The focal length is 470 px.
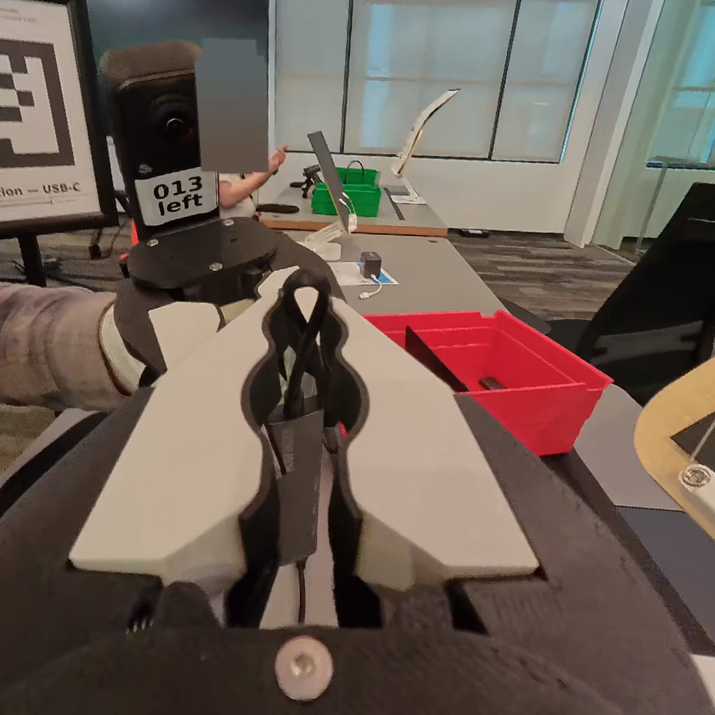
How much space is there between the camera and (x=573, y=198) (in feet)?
16.861

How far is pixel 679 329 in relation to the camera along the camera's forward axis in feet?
4.516

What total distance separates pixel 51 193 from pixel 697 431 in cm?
76.7

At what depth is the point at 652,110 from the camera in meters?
4.521

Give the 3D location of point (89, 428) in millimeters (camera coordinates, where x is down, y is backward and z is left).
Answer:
(76, -485, 301)

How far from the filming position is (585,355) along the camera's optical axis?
4.071 ft

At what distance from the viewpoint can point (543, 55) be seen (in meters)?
4.599

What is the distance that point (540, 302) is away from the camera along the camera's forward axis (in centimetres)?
337.5

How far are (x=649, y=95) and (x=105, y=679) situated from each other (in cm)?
567.0

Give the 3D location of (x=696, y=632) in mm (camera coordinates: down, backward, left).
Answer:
(204, -391, -247)

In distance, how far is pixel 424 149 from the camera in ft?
16.083

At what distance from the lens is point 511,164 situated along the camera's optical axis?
4960 millimetres

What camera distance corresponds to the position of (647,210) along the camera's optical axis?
4.890m

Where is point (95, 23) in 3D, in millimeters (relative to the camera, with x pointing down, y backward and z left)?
(-2413, -3079, 1904)
